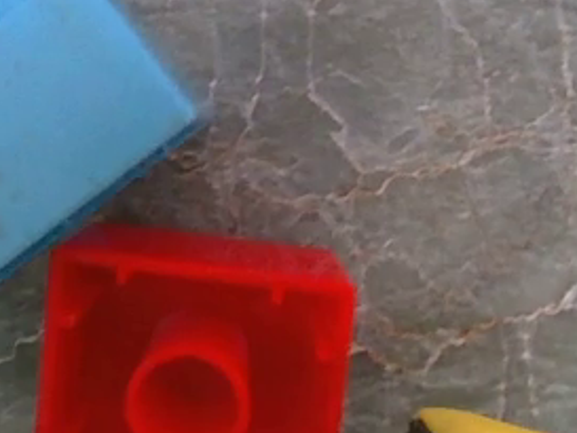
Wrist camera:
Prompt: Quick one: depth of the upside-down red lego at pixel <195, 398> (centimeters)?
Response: 9.4 centimeters.

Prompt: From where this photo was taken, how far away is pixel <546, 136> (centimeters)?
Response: 10.9 centimeters.

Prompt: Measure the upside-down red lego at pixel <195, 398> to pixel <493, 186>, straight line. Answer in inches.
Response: 1.8 inches.

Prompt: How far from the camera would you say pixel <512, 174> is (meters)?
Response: 0.109 meters.

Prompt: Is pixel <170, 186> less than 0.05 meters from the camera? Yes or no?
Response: No.

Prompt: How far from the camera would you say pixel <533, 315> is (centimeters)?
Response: 11.2 centimeters.

